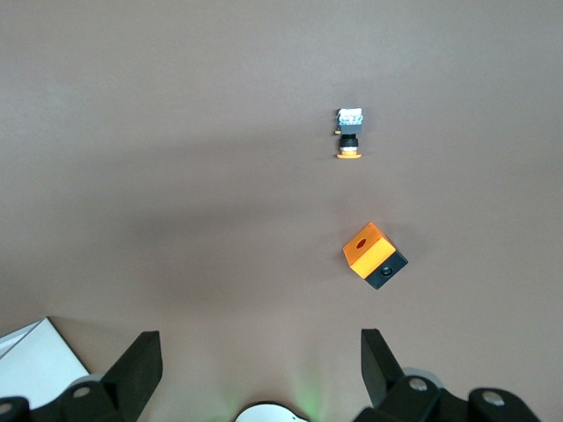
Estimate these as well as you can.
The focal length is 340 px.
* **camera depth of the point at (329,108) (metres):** 0.542
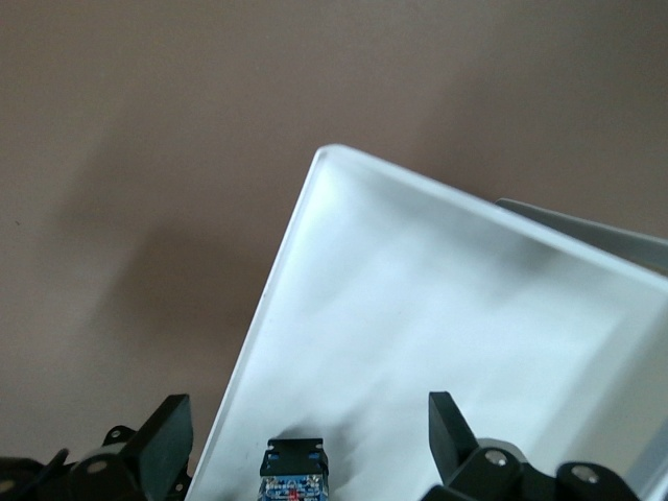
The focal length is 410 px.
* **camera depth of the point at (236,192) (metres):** 0.415
